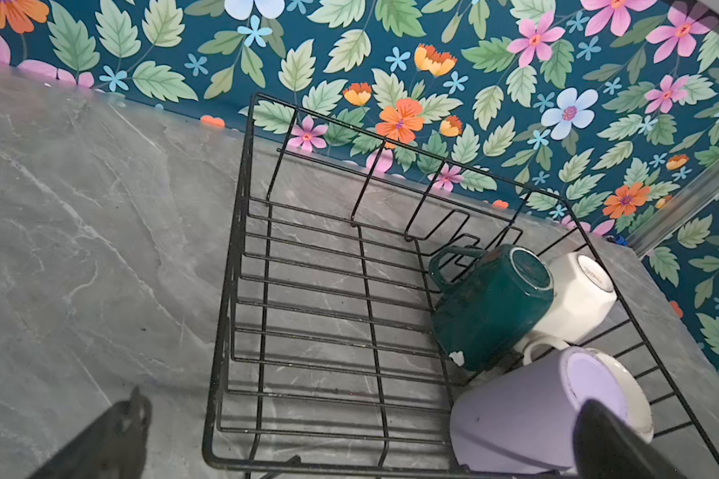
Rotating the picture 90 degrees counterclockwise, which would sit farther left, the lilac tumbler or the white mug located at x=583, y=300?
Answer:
the white mug
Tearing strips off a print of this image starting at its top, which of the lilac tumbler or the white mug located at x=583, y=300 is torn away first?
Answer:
the white mug
